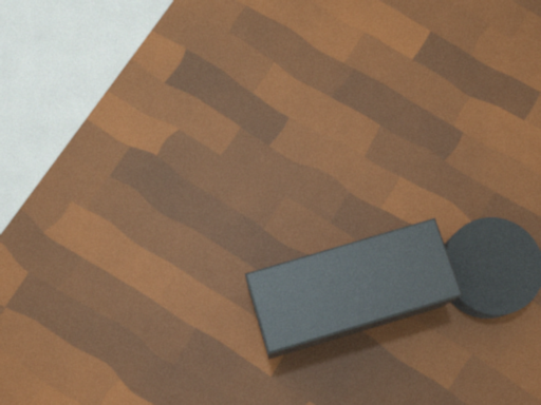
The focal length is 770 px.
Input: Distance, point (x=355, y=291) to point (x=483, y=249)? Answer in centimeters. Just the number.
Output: 8.7
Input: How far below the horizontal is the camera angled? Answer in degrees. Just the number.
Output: 76
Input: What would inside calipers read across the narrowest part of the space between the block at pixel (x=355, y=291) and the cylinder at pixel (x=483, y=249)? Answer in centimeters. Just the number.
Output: 0.4
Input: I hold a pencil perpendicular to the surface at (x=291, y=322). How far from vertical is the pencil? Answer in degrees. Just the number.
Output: 0
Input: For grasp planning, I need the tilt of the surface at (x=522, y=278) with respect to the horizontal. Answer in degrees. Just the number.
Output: 0
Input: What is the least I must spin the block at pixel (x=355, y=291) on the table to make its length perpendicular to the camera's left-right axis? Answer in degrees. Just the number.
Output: 74
